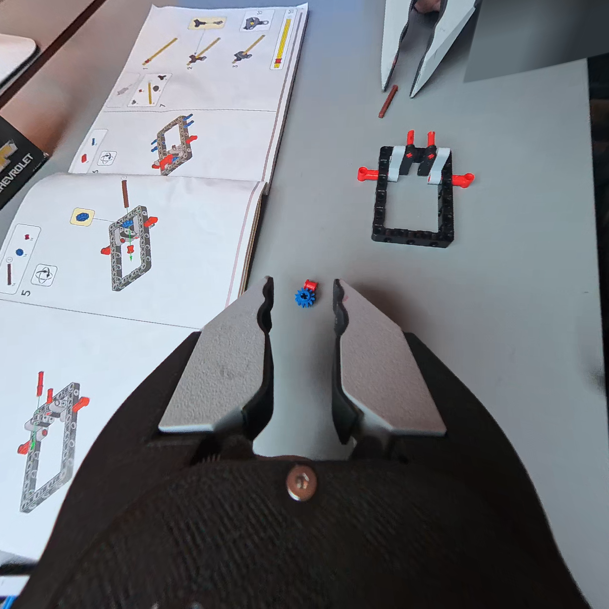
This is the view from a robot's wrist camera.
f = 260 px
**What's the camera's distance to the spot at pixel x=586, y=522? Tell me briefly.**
Looks like 12.8 cm.

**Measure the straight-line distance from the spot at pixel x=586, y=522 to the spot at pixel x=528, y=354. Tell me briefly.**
Somewhere around 8.4 cm.

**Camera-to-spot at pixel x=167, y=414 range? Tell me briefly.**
6.6 cm from the camera.

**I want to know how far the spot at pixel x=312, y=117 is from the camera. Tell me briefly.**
About 24.2 cm from the camera.

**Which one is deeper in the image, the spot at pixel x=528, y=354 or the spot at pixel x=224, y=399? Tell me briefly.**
I think the spot at pixel x=528, y=354.

